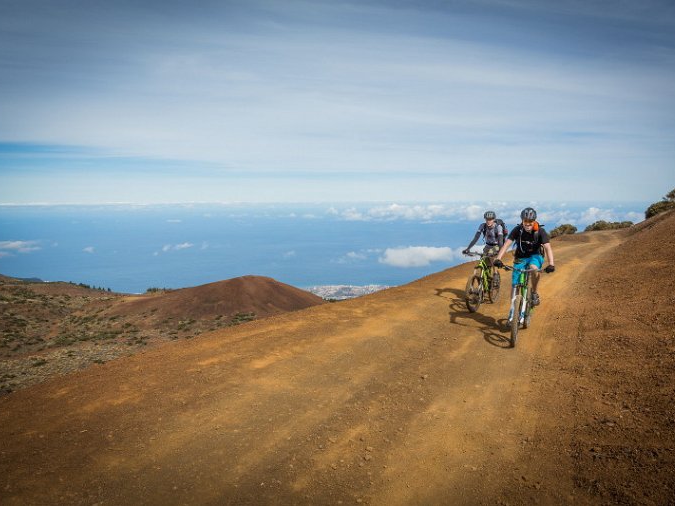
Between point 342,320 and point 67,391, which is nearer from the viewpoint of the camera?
point 67,391

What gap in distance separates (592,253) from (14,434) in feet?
106

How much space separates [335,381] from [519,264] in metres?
5.98

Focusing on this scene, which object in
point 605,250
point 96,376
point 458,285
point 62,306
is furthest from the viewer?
point 62,306

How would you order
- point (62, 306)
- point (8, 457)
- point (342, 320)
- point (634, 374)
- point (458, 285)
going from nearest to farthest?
1. point (8, 457)
2. point (634, 374)
3. point (342, 320)
4. point (458, 285)
5. point (62, 306)

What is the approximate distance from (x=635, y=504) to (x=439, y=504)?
2.20 m

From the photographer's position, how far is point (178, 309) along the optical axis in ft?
143

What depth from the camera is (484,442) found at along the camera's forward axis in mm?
5969

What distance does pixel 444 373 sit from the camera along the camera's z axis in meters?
8.55

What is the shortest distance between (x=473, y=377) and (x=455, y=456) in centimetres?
289

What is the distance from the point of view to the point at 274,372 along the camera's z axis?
873 cm

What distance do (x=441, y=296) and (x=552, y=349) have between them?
619 centimetres

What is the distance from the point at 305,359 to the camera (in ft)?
31.0

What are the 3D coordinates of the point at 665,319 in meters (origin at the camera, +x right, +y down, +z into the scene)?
(8.62, 1.76, 9.85)

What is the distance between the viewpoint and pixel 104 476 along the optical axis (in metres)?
5.47

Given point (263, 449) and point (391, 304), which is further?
point (391, 304)

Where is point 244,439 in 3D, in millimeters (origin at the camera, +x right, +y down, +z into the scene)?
(-1493, 3019, 6285)

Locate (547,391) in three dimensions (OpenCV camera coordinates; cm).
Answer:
(413, 273, 743)

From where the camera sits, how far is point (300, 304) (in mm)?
50023

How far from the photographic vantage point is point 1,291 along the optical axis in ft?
172

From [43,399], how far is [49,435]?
1.85m

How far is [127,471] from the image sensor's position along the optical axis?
555 cm
